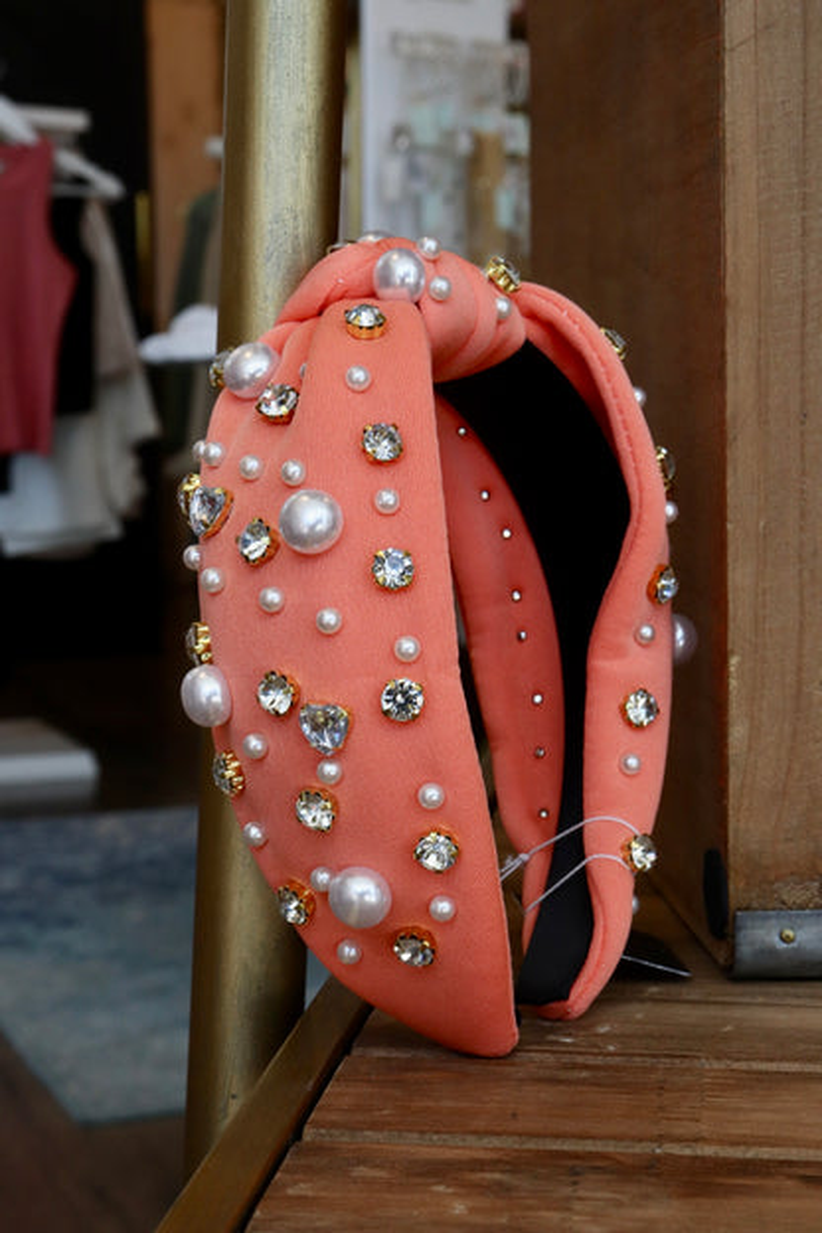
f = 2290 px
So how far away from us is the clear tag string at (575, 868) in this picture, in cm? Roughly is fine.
Around 49 centimeters
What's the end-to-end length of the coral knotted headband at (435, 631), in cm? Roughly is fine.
Around 16 centimeters
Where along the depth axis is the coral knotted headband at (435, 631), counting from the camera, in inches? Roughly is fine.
Around 17 inches
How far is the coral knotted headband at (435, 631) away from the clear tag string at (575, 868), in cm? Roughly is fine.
Around 9 centimeters
